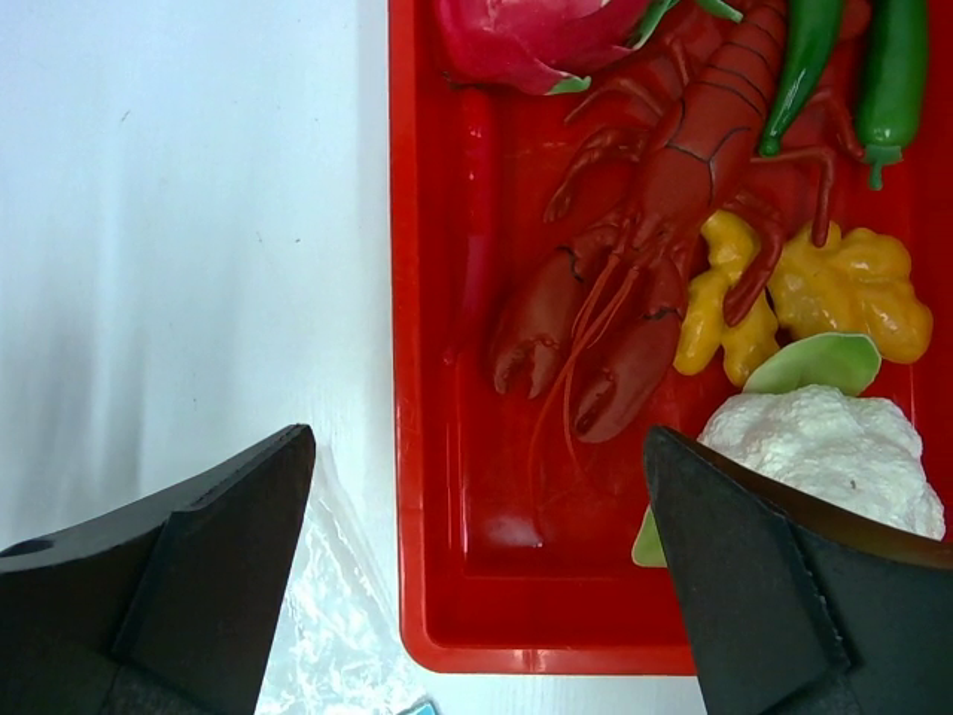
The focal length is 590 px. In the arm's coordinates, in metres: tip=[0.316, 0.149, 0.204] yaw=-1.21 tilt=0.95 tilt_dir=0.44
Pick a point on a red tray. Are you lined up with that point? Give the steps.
Red tray: pixel (501, 596)
Going straight down, the gripper lands at: (516, 421)
Gap right in the image ~ -0.008 m
Gap up in the image ~ -0.092 m
Image right, in the arm's axes = (cos(yaw), sin(yaw)) = (cos(-1.21), sin(-1.21)) = (0.353, -0.936)
Image up, in the arm's axes = (-sin(yaw), cos(yaw)) = (0.936, 0.353)
Move = gap right * image right + gap up * image up = -0.008 * (0.353, -0.936) + (-0.092) * (0.936, 0.353) = (-0.089, -0.025) m
New position = tip + move = (0.316, 0.149) + (-0.089, -0.025) = (0.227, 0.124) m
Length of the move = sqrt((-0.089)**2 + (-0.025)**2) = 0.092 m
Lined up (within 0.02 m)? 0.092 >= 0.02, so no
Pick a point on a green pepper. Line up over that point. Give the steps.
Green pepper: pixel (898, 51)
Going straight down, the gripper lands at: (516, 421)
Gap right in the image ~ 0.200 m
Gap up in the image ~ 0.188 m
Image right, in the arm's axes = (cos(yaw), sin(yaw)) = (cos(-1.21), sin(-1.21)) = (0.353, -0.936)
Image up, in the arm's axes = (-sin(yaw), cos(yaw)) = (0.936, 0.353)
Move = gap right * image right + gap up * image up = 0.200 * (0.353, -0.936) + 0.188 * (0.936, 0.353) = (0.247, -0.121) m
New position = tip + move = (0.316, 0.149) + (0.247, -0.121) = (0.563, 0.028) m
Length of the move = sqrt(0.247**2 + (-0.121)**2) = 0.275 m
Lined up before moving (within 0.02 m)? 0.275 >= 0.02, so no
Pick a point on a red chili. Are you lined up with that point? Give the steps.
Red chili: pixel (481, 134)
Going straight down, the gripper lands at: (516, 421)
Gap right in the image ~ -0.015 m
Gap up in the image ~ 0.155 m
Image right, in the arm's axes = (cos(yaw), sin(yaw)) = (cos(-1.21), sin(-1.21)) = (0.353, -0.936)
Image up, in the arm's axes = (-sin(yaw), cos(yaw)) = (0.936, 0.353)
Move = gap right * image right + gap up * image up = -0.015 * (0.353, -0.936) + 0.155 * (0.936, 0.353) = (0.140, 0.069) m
New position = tip + move = (0.316, 0.149) + (0.140, 0.069) = (0.456, 0.218) m
Length of the move = sqrt(0.140**2 + 0.069**2) = 0.156 m
Lined up (within 0.02 m)? 0.156 >= 0.02, so no
